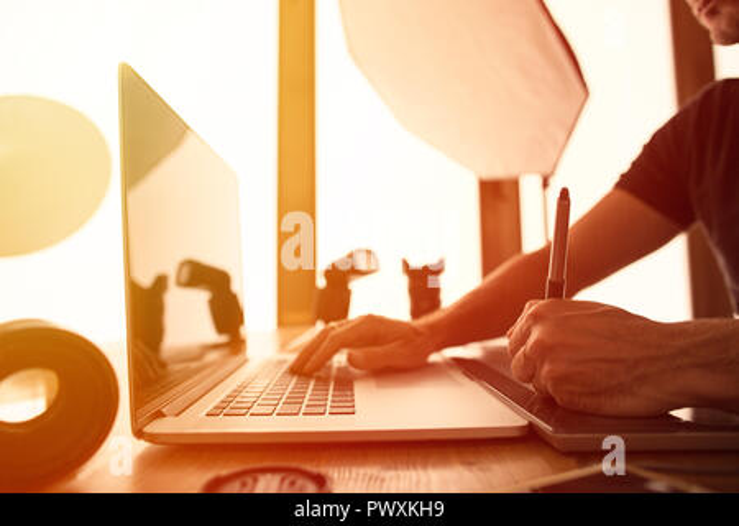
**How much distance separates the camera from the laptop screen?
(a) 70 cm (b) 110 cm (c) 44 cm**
c

